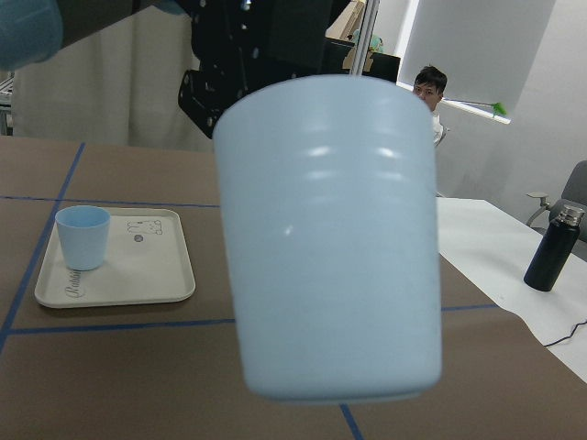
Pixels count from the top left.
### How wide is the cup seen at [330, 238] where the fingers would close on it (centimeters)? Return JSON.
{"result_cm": 6.9}

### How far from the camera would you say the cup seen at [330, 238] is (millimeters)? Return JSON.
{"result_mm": 119}

